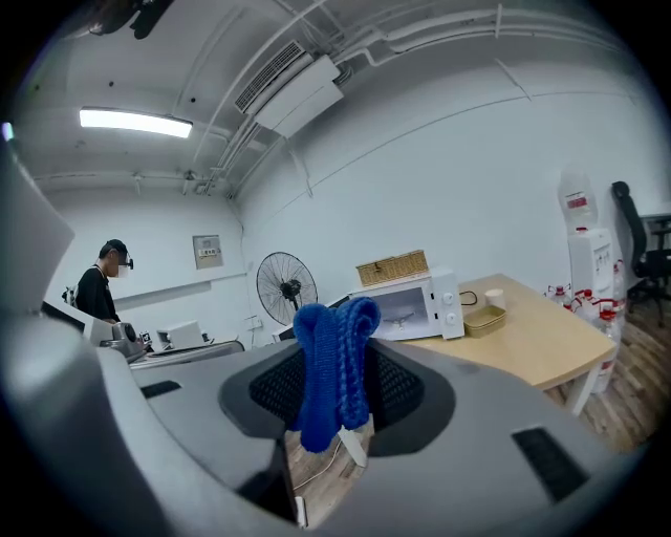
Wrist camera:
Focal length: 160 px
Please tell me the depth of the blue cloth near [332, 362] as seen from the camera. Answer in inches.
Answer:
Maybe 3.4 inches.
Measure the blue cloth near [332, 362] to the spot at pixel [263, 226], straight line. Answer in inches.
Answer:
My estimate is 108.9 inches.
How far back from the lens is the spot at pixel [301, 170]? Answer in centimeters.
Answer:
Looks like 191.2 centimeters.
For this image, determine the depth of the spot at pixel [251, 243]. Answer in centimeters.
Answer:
270.9 centimeters from the camera.
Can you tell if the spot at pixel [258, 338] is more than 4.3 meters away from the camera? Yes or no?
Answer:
no
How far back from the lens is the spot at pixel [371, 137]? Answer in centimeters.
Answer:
Its depth is about 140.7 centimeters.
